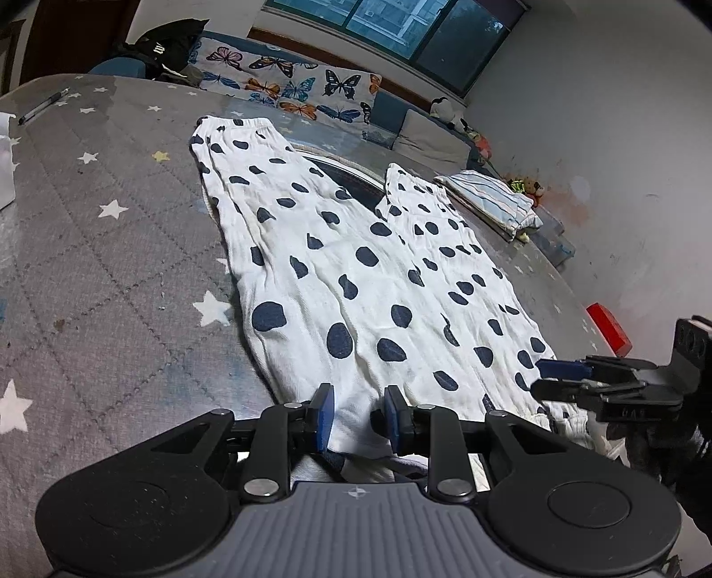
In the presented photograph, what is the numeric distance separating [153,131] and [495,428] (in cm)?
41.5

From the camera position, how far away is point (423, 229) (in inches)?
16.21

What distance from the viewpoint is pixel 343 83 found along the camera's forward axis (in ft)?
5.276

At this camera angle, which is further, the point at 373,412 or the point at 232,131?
the point at 232,131

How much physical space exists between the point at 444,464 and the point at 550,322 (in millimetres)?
453

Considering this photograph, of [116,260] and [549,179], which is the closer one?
[116,260]

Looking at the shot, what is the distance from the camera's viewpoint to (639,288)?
1.368 metres

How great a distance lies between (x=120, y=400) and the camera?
11.8 cm

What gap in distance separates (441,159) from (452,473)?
2.362 m

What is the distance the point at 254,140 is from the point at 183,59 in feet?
4.767

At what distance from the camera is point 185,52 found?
3.716 feet

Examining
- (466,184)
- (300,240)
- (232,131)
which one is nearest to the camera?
(300,240)

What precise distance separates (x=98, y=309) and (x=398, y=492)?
0.171 metres

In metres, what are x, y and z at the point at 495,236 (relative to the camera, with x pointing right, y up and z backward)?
(0.264, 0.147, -0.593)

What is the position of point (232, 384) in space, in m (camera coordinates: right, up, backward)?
(-0.063, -0.036, -0.155)

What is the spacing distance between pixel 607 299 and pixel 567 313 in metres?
1.492

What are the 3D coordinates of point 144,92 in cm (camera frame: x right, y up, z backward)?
(-33.8, 34.8, -35.3)

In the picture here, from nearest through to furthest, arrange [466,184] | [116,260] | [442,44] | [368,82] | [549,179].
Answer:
[116,260], [466,184], [368,82], [549,179], [442,44]

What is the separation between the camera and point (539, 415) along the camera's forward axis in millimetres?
236

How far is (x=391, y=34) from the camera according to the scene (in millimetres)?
2090

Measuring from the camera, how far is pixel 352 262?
0.868 ft

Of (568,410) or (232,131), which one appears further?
(232,131)

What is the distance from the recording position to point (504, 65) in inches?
87.42
